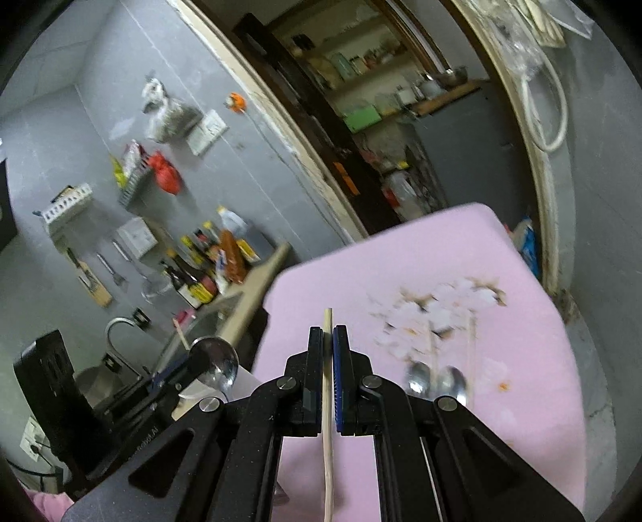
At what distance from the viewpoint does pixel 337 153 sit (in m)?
1.38

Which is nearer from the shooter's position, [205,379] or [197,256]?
[205,379]

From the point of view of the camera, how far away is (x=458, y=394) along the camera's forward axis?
0.19 metres

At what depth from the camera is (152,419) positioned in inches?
4.12

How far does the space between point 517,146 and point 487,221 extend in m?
0.78

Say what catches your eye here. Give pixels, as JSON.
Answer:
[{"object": "chopstick", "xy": [328, 402]}, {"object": "knife", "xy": [87, 279]}]

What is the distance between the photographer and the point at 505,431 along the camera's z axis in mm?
139

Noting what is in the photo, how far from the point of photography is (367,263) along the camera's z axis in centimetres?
47.3

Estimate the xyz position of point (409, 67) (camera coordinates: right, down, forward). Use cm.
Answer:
(66.3, -154.9, 130.9)

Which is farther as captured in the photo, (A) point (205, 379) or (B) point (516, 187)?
(B) point (516, 187)

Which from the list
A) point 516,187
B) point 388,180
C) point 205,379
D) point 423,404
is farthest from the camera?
point 388,180

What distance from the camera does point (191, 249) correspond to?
0.94m

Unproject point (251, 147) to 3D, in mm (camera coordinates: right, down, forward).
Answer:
(-229, -396, 696)

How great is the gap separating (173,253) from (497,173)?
1.42m

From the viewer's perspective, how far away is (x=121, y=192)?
2.508 ft

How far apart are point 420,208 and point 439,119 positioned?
83.7cm

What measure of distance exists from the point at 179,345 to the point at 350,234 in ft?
2.50

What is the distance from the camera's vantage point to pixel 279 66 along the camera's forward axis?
111.0 centimetres
